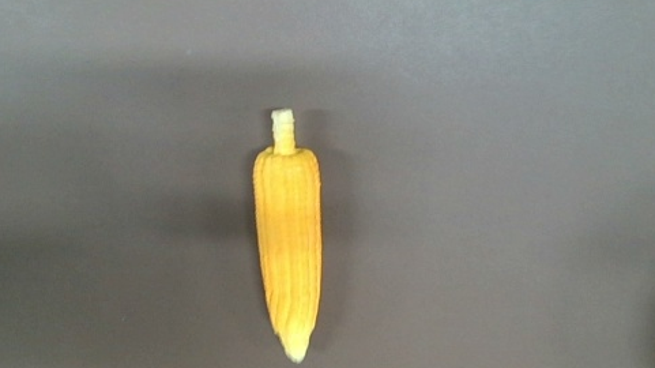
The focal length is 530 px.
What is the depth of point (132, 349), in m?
0.484
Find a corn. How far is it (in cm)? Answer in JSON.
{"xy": [286, 169], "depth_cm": 38.1}
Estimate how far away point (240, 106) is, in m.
0.402
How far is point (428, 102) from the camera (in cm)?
38.9
